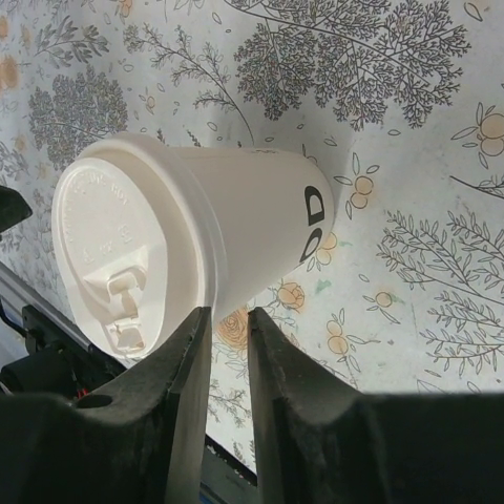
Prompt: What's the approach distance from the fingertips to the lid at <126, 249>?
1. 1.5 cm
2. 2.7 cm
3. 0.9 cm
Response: 2. 2.7 cm

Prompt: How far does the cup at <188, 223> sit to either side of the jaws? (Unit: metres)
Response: left 0.014 m

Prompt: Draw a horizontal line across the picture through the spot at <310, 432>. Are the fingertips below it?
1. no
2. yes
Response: 1. no

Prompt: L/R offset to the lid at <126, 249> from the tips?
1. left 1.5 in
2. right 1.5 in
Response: 1. left 1.5 in

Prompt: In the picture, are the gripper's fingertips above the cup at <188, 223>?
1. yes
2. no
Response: 2. no

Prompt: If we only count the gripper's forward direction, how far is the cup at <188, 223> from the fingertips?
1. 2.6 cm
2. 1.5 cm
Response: 1. 2.6 cm

